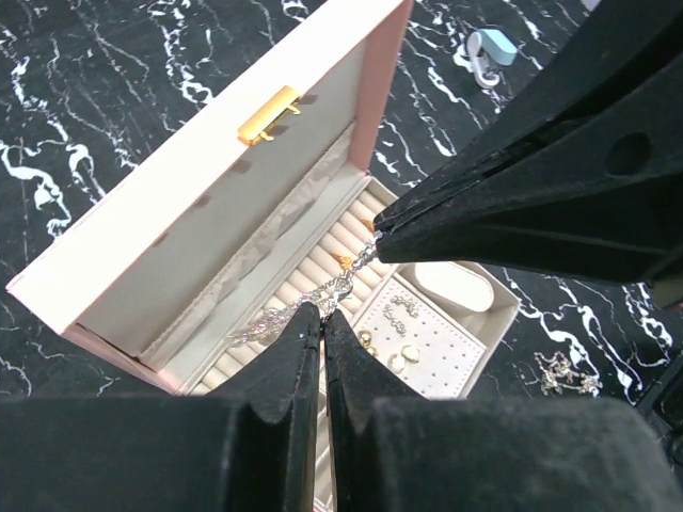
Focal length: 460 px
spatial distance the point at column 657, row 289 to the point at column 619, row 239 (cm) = 2.7
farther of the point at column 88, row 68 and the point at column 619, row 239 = point at column 88, row 68
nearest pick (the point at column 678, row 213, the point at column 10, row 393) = point at column 678, row 213
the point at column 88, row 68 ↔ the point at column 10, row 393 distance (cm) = 30.0
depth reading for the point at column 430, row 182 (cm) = 13.5
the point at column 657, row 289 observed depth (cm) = 13.6
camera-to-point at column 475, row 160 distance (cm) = 12.3
